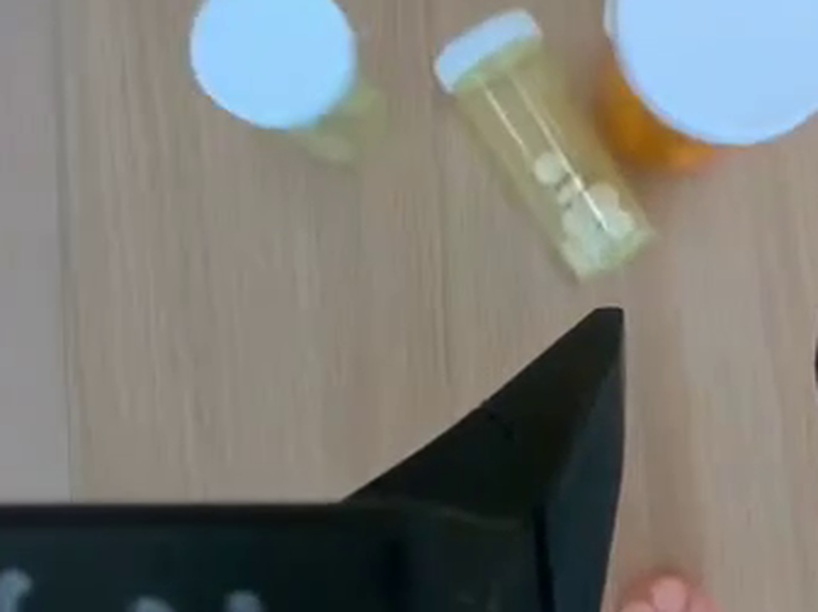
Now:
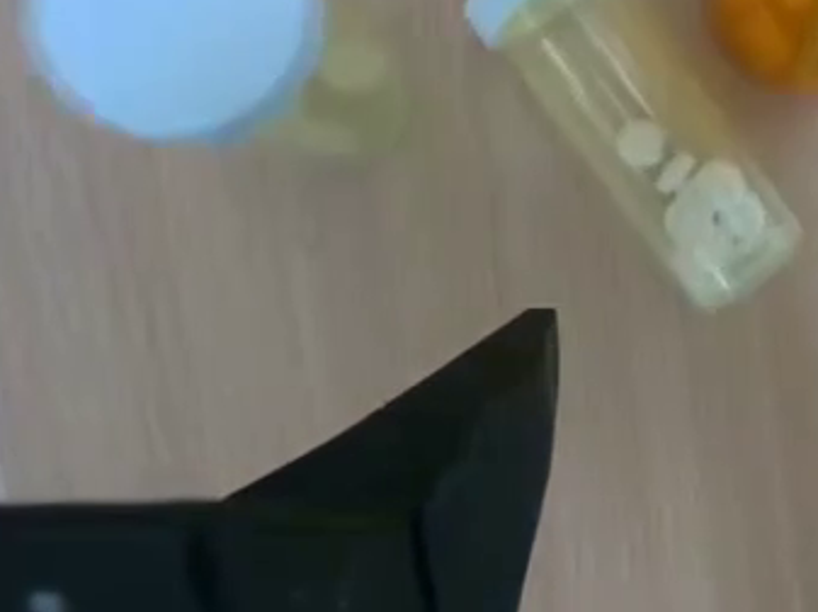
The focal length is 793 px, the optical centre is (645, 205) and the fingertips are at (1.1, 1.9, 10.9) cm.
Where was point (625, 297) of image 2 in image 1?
[531, 271]
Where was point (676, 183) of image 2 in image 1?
[571, 196]
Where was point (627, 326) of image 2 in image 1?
[531, 291]
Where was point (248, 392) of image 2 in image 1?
[253, 322]
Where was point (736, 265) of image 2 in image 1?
[609, 253]
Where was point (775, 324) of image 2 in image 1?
[637, 296]
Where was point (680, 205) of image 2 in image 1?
[573, 211]
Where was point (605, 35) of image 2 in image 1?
[530, 92]
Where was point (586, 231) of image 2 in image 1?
[506, 224]
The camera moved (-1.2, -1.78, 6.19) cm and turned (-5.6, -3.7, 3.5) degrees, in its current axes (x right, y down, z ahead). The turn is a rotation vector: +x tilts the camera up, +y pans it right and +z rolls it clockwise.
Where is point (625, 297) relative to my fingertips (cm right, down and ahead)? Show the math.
Match in image 1: (531, 271)
Lens distortion: small
Corrected for the turn = (531, 271) rotated by (5.6, 3.7, -3.5) degrees = (585, 198)
Parallax in y = 198 - 297 = -99 px
Pixels from centre = 198 - 205 = -7 px
Depth = (focal length × move down - pixels from centre × move ahead) / parallax = (793 × (-1.78) - (-7) × 6.19) / (-99) = (-1411.54 - (-43.33)) / (-99) = -1368.21 / (-99) = 13.8 cm
Right of the camera = (x - centre x) × depth / focal length = (625 - 645) × 13.8 / 793 = -0.3 cm
Down from the camera = (y - centre y) × depth / focal length = (297 - 205) × 13.8 / 793 = 1.6 cm
From the fingertips = (right, down, depth) - fingertips = (-0.3, 1.6, 13.8) - (1.1, 1.9, 10.9) = (-1.4, -0.3, 2.9) cm
If I closed now, would that point be between the fingertips? no
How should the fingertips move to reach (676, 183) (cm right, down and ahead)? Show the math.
Match in image 1: (571, 196)
Lens distortion: small
Corrected for the turn = (571, 196) rotated by (5.6, 3.7, -3.5) degrees = (619, 121)
Parallax in y = 121 - 183 = -62 px
Pixels from centre = 121 - 205 = -84 px
Depth = (focal length × move down - pixels from centre × move ahead) / parallax = (793 × (-1.78) - (-84) × 6.19) / (-62) = (-1411.54 - (-519.96)) / (-62) = -891.58 / (-62) = 14.4 cm
Right of the camera = (x - centre x) × depth / focal length = (676 - 645) × 14.4 / 793 = 0.6 cm
Down from the camera = (y - centre y) × depth / focal length = (183 - 205) × 14.4 / 793 = -0.4 cm
From the fingertips = (right, down, depth) - fingertips = (0.6, -0.4, 14.4) - (1.1, 1.9, 10.9) = (-0.5, -2.3, 3.5) cm
If I closed now, would that point be between the fingertips? no
